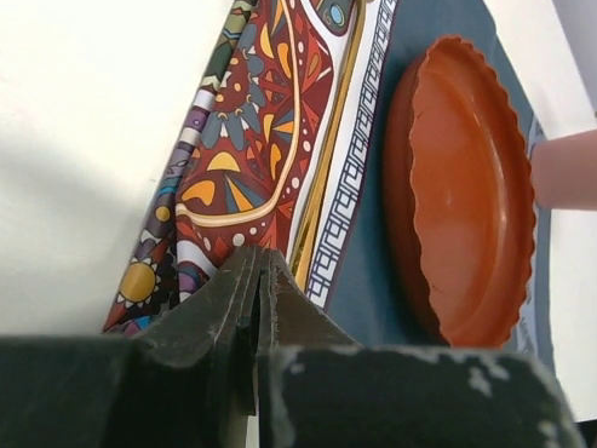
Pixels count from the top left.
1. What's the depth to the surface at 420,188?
around 242 millimetres
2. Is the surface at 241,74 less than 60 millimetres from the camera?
no
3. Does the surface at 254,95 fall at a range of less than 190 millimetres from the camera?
yes
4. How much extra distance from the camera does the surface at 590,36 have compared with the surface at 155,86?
around 504 millimetres
